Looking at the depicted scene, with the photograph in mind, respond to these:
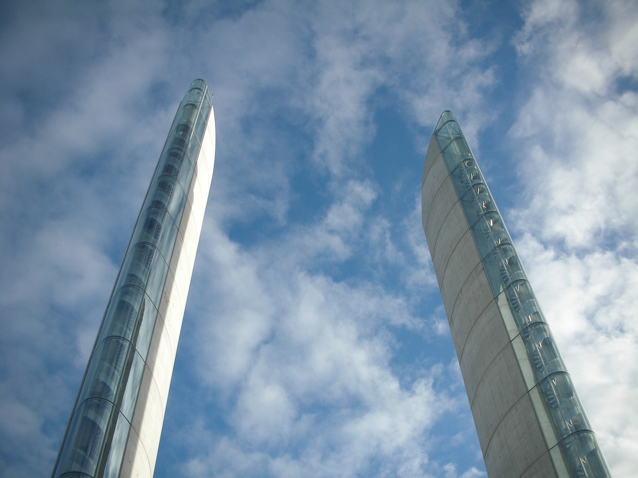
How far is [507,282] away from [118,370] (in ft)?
37.7

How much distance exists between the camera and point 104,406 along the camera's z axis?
46.2 ft

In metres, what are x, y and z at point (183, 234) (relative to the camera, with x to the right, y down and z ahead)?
(-5.18, -0.16, 22.72)

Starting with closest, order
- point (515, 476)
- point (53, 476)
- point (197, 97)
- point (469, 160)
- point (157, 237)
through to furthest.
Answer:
1. point (53, 476)
2. point (515, 476)
3. point (157, 237)
4. point (469, 160)
5. point (197, 97)

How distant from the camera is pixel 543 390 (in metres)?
15.4

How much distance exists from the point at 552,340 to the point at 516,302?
5.81 feet

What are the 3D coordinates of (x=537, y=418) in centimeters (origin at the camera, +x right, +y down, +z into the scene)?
(560, 462, 1527)

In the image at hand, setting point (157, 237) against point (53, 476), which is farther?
point (157, 237)

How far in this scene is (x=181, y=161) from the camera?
22875 millimetres

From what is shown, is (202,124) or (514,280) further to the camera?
(202,124)

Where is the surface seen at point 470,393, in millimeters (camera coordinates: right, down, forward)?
(5011, 5093, 19672)

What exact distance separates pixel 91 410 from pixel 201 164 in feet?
47.6

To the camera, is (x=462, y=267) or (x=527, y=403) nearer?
(x=527, y=403)

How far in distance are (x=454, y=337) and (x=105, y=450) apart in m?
12.8

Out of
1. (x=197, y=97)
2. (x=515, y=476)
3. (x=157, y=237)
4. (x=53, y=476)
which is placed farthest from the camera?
(x=197, y=97)

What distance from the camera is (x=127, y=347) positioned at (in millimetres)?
15656

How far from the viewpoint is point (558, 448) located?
14281mm

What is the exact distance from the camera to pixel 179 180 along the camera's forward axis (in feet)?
72.2

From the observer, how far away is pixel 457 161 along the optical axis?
2416cm

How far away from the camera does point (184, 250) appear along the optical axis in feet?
75.2

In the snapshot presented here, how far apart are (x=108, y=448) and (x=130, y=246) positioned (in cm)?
734

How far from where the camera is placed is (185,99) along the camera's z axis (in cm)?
2858

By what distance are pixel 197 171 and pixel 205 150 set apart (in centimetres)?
267
